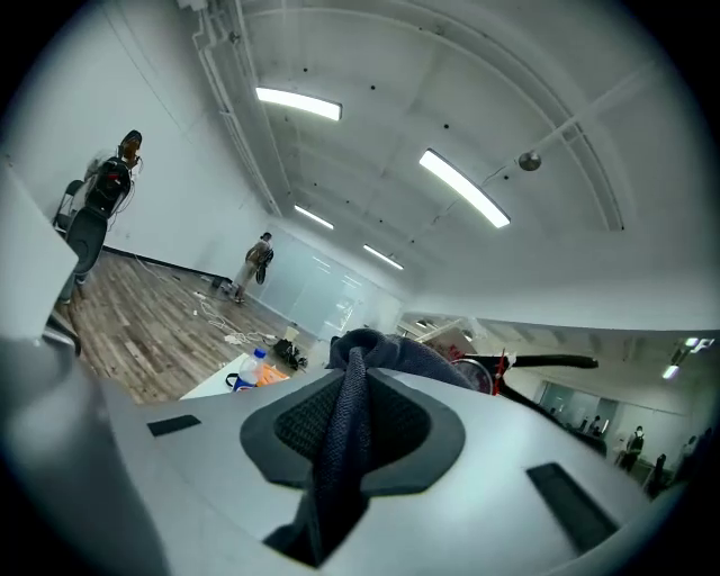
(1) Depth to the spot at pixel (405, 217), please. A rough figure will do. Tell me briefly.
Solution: The depth at the spot at pixel (405, 217) is 3.8 m.
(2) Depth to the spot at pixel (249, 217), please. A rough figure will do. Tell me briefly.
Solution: The depth at the spot at pixel (249, 217) is 4.2 m.
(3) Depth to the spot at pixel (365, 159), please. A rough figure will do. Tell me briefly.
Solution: The depth at the spot at pixel (365, 159) is 2.8 m.
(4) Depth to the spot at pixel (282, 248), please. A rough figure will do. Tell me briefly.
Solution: The depth at the spot at pixel (282, 248) is 5.0 m.
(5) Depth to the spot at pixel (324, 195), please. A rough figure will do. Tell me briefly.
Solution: The depth at the spot at pixel (324, 195) is 4.5 m.
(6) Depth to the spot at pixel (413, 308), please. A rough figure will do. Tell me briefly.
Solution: The depth at the spot at pixel (413, 308) is 5.1 m.
